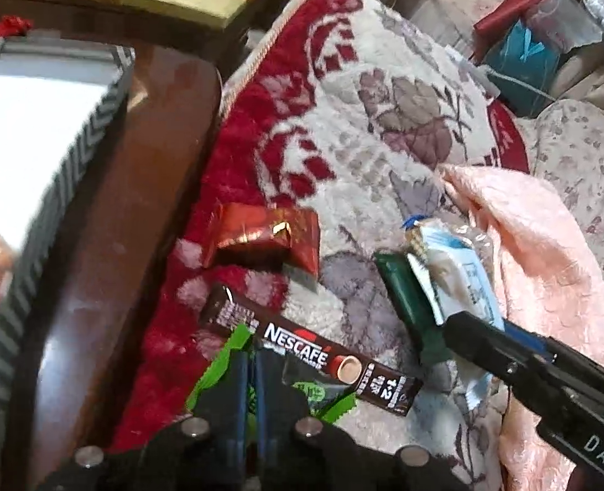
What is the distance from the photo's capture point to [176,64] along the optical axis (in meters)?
0.278

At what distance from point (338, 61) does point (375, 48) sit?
0.070 meters

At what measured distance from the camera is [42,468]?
0.282 feet

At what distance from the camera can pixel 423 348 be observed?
0.217m

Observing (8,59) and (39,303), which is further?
(8,59)

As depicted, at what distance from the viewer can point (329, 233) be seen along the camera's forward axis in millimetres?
259

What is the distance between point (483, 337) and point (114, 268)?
17.8cm

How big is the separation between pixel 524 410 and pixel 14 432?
0.411m

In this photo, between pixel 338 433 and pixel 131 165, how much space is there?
0.193 meters

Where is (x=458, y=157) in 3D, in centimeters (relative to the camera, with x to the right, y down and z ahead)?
(24.4, -13.6, 47.1)

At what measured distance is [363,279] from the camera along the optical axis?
0.246m

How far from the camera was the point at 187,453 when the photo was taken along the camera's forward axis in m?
0.065

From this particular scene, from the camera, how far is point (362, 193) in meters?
0.308

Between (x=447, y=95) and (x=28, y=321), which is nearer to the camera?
(x=28, y=321)

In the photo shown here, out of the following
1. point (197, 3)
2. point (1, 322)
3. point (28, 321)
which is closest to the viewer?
point (1, 322)

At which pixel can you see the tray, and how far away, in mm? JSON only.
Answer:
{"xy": [62, 201], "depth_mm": 139}

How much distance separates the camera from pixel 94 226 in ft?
0.521

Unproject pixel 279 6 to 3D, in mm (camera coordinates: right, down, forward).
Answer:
(-51, -1007, 1171)

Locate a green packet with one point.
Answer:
(222, 367)
